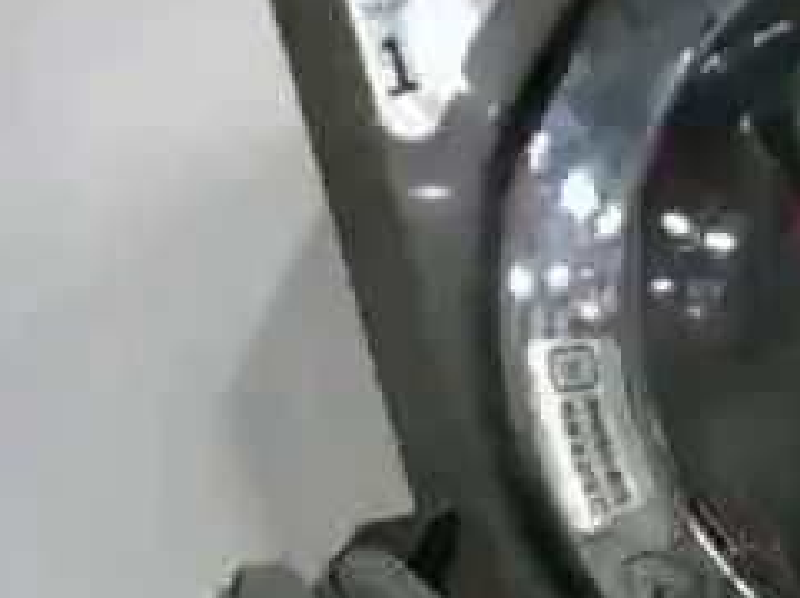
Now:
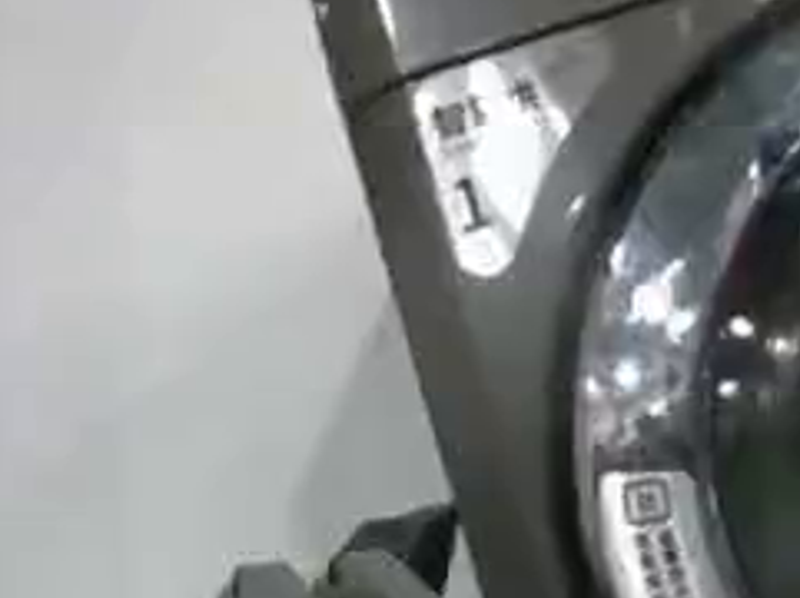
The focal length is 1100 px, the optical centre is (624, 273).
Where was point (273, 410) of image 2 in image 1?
[201, 309]
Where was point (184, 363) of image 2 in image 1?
[106, 260]
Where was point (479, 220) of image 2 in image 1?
[406, 83]
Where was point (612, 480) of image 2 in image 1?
[537, 346]
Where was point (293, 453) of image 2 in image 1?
[221, 353]
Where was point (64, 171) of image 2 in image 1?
out of view
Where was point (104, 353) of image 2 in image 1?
[22, 249]
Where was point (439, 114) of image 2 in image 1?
out of view
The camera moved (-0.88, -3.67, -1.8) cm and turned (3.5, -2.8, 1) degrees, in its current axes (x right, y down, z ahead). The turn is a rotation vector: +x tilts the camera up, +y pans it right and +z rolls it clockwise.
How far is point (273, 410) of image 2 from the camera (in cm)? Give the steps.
In image 1: (201, 309)
Lens distortion: small
Corrected for the turn = (201, 309) rotated by (-3.5, 2.8, -1) degrees = (261, 382)
Disparity in y = 382 - 410 = -28 px
Pixels from centre = 382 - 273 = 109 px
Depth = (focal length · move down - pixels from centre · move ahead) / disparity = (1100 · (-3.67) - 109 · (-1.8)) / (-28) = (-4037 - (-196.2)) / (-28) = -3840.8 / (-28) = 137.2 cm
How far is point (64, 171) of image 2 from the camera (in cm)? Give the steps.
In image 1: out of view, so can't triangulate
Depth ≈ 138.8 cm
